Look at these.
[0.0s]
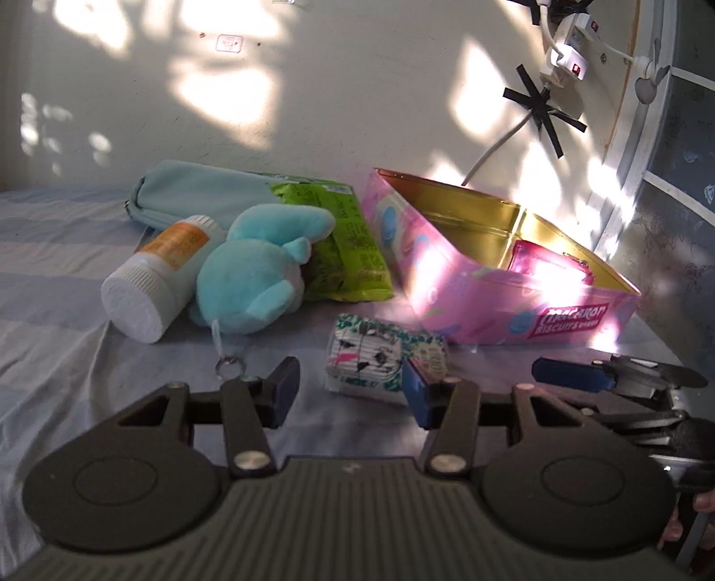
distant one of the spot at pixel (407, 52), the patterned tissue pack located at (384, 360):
The spot at pixel (407, 52).
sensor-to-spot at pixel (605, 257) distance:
59.7 cm.
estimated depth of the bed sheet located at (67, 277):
20.8 cm.
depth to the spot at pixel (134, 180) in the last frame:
39.1 cm.
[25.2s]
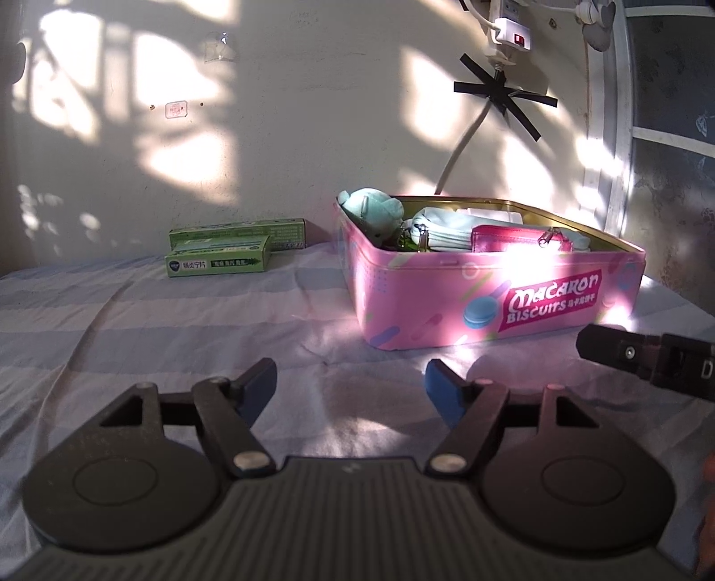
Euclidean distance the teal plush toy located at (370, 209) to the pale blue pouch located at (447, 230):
9.3 cm.
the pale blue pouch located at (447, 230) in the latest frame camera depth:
32.9 cm.
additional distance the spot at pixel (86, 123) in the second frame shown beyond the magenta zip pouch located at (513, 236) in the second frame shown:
6.5 cm.
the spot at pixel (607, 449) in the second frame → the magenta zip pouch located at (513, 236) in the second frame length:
25.8 cm.
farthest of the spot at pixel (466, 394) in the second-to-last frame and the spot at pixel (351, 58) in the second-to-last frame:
The spot at pixel (351, 58) in the second-to-last frame.
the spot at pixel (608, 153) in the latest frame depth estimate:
48.3 cm.
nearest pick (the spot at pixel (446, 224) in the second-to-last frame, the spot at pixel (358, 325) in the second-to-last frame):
The spot at pixel (358, 325) in the second-to-last frame.
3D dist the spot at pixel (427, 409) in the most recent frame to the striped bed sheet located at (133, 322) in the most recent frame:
25.7 cm.
